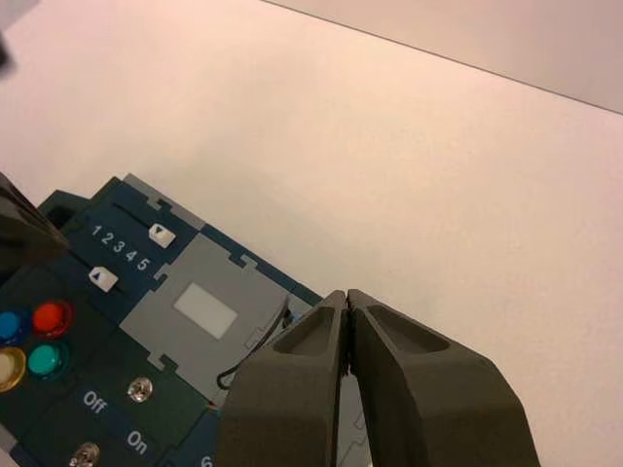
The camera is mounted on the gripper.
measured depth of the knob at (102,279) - 34.5 centimeters
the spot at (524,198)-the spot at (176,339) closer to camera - The spot at (176,339)
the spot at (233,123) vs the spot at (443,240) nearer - The spot at (443,240)
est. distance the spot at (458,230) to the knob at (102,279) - 34.2 centimeters
